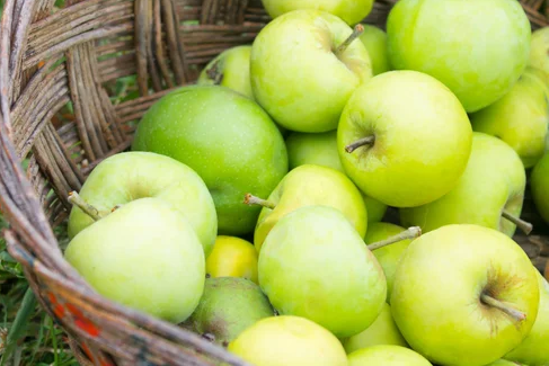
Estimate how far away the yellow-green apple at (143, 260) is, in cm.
73.0
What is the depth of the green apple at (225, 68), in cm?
89.1
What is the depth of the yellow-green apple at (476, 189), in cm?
83.5
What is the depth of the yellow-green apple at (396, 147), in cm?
80.2
